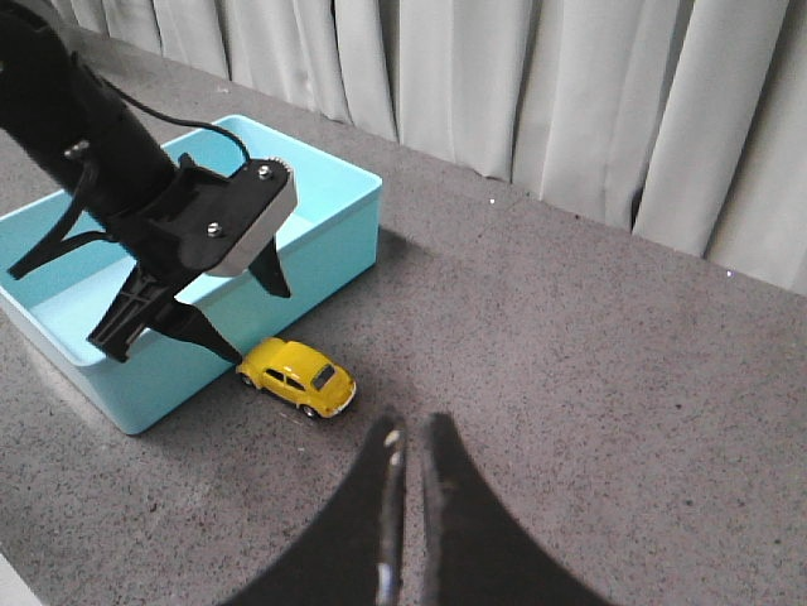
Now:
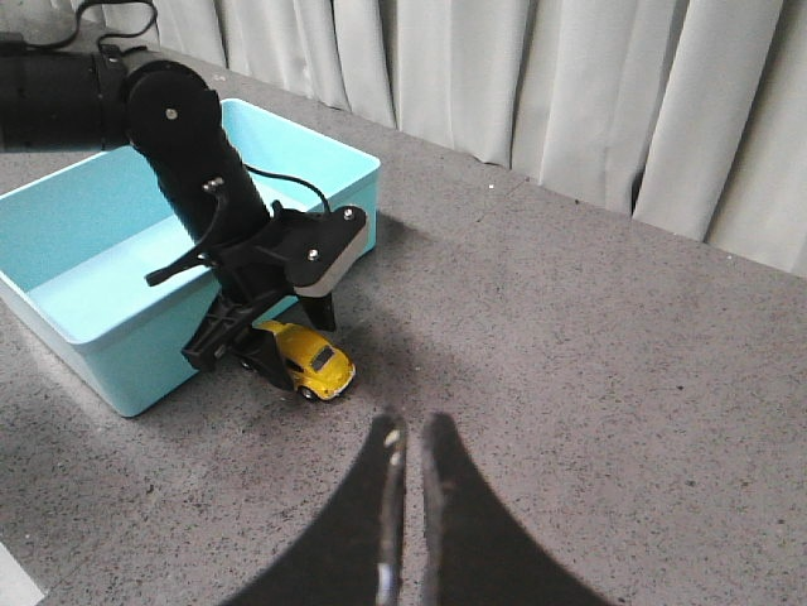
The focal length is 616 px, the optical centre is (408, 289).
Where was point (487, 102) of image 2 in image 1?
[488, 118]
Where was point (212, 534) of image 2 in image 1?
[214, 553]
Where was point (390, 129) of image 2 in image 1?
[391, 142]
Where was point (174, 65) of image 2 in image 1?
moved
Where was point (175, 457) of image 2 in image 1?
[179, 475]
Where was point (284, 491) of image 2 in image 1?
[286, 510]
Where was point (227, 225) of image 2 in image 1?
moved
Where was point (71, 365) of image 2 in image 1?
[75, 382]
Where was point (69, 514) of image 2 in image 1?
[74, 532]
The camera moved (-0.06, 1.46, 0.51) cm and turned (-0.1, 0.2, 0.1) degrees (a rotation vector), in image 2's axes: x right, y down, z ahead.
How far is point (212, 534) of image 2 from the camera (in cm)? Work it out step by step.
In image 1: (214, 553)
Lens distortion: small
Without the rotation = (214, 553) rotated by (0.1, -0.2, -0.1) degrees = (212, 552)
Parallax in y = 552 - 534 = 18 px
Pixels from centre = 552 - 289 = 263 px
Depth = (focal length × move down - pixels from centre × move ahead) / parallax = (616 × 1.46 - 263 × 0.51) / 18 = (899.36 - 134.13) / 18 = 765.23 / 18 = 42.5 cm
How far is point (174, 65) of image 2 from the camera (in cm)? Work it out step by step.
In image 1: it moved, so can't triangulate
Estimated depth ≈ 35.2 cm
